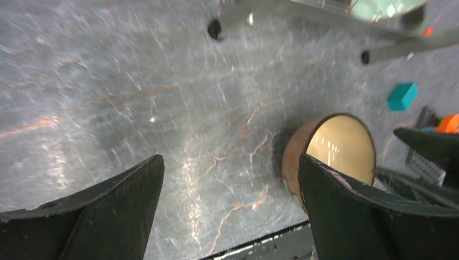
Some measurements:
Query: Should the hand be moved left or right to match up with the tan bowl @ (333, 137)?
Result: Right
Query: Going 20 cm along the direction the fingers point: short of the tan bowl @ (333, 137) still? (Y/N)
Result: N
